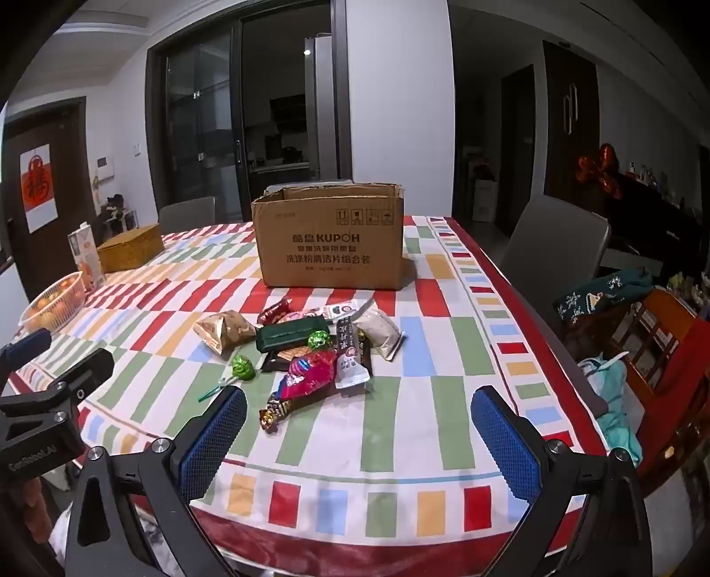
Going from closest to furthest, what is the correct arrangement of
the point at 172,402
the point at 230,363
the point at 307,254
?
the point at 172,402 → the point at 230,363 → the point at 307,254

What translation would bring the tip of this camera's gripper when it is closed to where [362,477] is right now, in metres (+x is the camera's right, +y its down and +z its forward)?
(0.002, 0.099, 0.057)

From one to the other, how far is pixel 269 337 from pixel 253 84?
4.100 meters

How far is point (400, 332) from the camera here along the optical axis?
32.1 centimetres

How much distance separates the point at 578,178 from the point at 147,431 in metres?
3.025

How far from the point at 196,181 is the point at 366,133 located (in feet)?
4.252

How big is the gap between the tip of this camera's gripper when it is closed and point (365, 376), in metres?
0.129

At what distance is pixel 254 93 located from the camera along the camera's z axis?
2714mm

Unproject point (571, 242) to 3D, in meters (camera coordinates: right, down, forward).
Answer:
(0.603, -0.181, 0.589)

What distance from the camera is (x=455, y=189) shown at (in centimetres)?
144.6

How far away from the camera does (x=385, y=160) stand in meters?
1.395

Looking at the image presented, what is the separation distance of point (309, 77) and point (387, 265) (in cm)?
174.2

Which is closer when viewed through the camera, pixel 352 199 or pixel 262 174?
pixel 352 199

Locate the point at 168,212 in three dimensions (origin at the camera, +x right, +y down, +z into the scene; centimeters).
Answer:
(-83.7, -41.0, 93.7)

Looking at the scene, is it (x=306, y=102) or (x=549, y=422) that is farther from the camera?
(x=306, y=102)

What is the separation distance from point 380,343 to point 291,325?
0.365 ft

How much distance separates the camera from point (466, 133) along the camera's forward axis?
9.932ft

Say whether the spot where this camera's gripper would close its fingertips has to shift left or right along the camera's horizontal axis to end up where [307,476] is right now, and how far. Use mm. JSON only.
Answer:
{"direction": "left", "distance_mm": 43}

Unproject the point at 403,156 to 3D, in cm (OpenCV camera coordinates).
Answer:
(25.0, -84.5, 137.1)

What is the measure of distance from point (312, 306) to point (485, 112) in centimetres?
383.8

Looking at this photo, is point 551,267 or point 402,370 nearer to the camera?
point 402,370

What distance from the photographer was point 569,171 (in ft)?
5.742

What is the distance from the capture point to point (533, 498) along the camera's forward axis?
5.0cm

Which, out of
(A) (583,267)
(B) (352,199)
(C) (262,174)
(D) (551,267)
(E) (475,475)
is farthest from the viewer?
(C) (262,174)

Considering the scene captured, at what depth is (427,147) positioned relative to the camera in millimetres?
1324

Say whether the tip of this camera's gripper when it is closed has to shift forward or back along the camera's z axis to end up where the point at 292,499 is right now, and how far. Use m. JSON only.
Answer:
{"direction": "forward", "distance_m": 0.040}

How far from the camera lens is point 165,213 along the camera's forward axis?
93.9 cm
